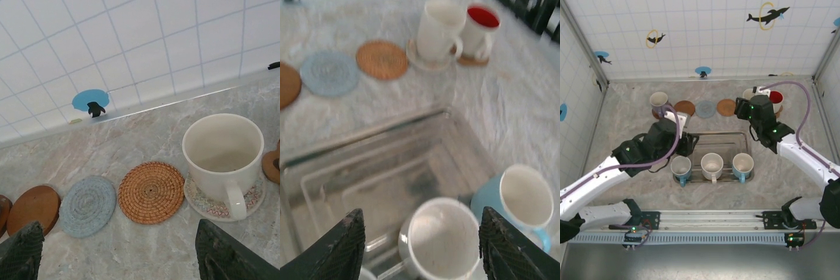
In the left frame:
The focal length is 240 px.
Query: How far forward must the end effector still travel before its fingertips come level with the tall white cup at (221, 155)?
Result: Around 21.8 cm forward.
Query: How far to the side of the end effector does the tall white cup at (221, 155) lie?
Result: 14.2 cm right, approximately.
